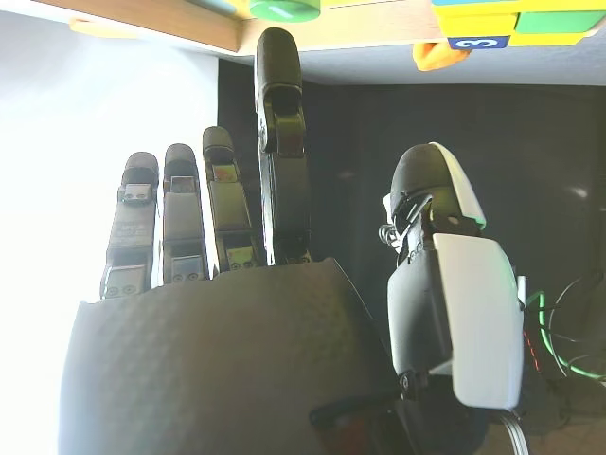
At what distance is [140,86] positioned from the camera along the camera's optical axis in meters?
0.361

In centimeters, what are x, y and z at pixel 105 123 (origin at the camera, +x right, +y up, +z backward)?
(-24.0, 13.4, -34.9)

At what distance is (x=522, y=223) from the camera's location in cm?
61.3

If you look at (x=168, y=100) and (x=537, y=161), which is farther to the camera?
(x=537, y=161)

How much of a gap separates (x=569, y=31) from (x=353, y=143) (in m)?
0.591

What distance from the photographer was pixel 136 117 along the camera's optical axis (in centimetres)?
36.9

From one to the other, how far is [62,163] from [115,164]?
55mm

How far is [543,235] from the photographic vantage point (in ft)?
1.991

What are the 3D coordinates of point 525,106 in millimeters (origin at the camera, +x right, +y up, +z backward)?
(417, 246, -550)

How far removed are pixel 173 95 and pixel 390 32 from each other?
314 mm

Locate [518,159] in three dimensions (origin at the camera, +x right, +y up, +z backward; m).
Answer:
(0.423, 0.152, -0.582)

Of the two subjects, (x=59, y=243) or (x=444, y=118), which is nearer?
(x=59, y=243)

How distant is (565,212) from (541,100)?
0.752 feet

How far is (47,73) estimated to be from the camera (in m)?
0.298

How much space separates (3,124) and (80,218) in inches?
4.71

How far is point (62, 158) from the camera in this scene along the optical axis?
1.084 feet

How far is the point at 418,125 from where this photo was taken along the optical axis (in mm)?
632

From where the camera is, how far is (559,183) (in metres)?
0.573

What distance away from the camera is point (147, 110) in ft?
1.230

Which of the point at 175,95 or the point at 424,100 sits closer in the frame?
the point at 175,95

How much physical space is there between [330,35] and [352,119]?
50.8 centimetres
